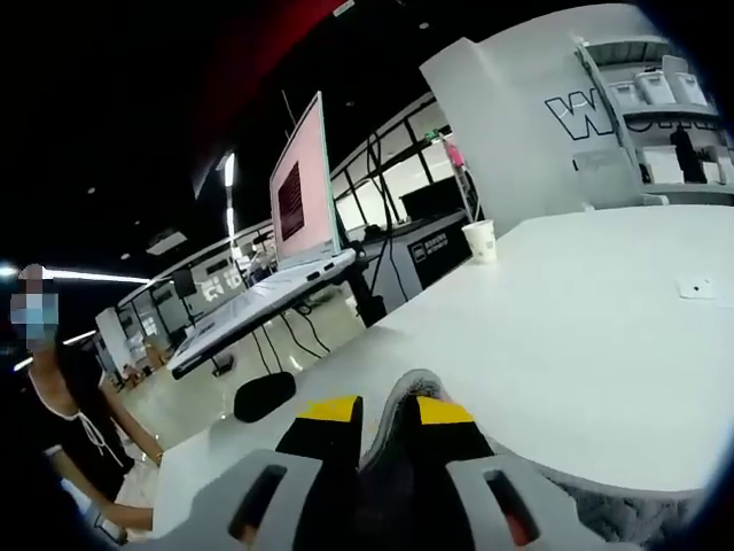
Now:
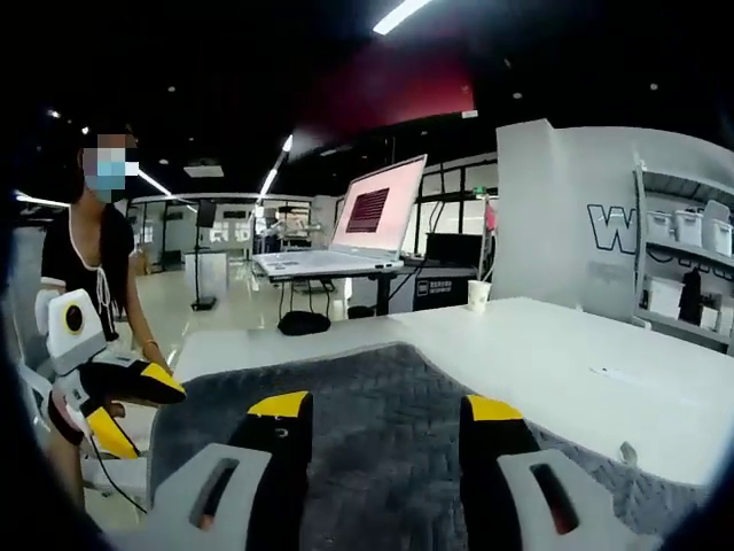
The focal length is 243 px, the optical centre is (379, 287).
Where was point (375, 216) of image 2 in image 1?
[298, 205]
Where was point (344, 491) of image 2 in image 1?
out of view
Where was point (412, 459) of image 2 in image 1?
out of view
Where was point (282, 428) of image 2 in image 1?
on the gripper
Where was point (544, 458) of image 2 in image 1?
on the gripper
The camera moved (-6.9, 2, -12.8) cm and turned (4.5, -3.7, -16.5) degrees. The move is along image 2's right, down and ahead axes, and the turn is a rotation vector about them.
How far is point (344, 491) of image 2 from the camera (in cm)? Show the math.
In image 1: out of view, so can't triangulate
Depth ≈ 12.4 cm
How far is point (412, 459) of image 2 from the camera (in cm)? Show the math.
In image 1: out of view, so can't triangulate
Depth ≈ 15.5 cm
